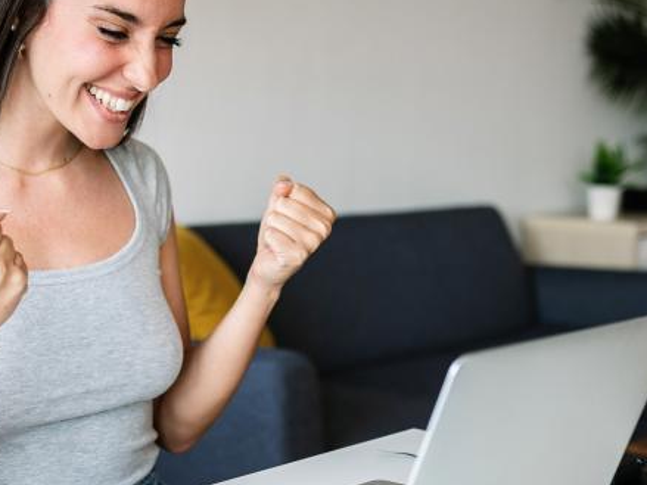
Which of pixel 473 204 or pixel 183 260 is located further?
pixel 473 204

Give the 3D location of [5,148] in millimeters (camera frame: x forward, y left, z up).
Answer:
(1418, 367, 109)

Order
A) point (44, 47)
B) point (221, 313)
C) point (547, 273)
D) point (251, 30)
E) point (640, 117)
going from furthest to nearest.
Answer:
point (640, 117) > point (547, 273) > point (251, 30) > point (221, 313) > point (44, 47)

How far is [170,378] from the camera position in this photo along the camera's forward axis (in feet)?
4.72

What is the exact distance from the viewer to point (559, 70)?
4596 mm

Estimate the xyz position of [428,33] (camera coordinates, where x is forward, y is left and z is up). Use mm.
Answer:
(3922, -329, 659)

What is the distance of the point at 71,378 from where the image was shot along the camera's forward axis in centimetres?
134

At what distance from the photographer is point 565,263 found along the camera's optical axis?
14.4 feet

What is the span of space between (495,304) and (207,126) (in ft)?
3.90

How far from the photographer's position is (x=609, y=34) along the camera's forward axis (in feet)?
15.3

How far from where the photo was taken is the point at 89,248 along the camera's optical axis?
55.9 inches

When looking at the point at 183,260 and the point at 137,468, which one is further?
the point at 183,260

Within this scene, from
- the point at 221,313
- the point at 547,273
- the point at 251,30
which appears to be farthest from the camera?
the point at 547,273

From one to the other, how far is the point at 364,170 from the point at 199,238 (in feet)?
2.96

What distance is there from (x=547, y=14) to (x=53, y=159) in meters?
3.31

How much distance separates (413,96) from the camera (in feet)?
12.8

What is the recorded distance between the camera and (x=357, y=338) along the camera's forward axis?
3.33m

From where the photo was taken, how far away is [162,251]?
1.58 m

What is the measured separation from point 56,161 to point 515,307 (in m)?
2.68

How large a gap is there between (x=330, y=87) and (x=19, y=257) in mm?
2598

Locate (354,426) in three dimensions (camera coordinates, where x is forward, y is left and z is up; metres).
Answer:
(2.75, -0.07, -0.41)

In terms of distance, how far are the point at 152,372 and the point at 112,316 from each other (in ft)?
0.26

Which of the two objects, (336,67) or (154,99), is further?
(336,67)
